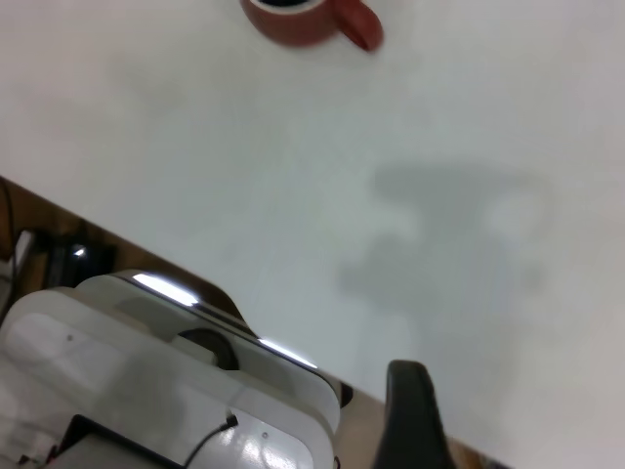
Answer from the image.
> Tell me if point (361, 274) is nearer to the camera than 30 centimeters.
Nope
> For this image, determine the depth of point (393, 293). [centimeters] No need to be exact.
Approximately 53 centimeters
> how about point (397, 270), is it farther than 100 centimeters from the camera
Nope
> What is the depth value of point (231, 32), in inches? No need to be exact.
Approximately 21 inches
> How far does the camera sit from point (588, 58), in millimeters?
Approximately 499 millimeters
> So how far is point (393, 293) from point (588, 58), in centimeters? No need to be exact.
Approximately 26 centimeters
